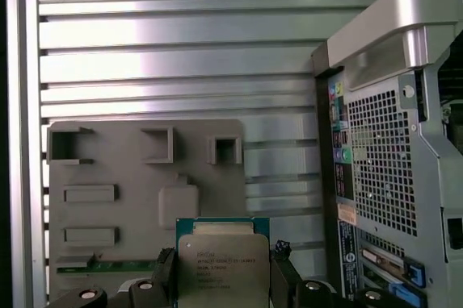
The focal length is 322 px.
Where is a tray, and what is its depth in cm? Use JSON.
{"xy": [131, 172], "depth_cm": 35.9}
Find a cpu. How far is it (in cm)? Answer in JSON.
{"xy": [222, 269], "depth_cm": 14.7}
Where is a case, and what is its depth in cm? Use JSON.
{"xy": [382, 148], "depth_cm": 26.6}
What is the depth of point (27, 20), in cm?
36.9
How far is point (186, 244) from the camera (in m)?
0.148
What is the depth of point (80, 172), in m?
0.358
